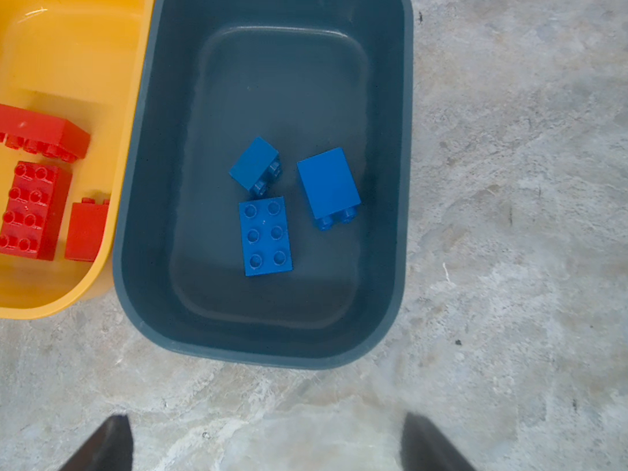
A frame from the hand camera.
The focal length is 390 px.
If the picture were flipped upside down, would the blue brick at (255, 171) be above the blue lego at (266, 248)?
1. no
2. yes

1

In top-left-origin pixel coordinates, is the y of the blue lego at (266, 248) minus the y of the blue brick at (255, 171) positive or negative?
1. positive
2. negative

1

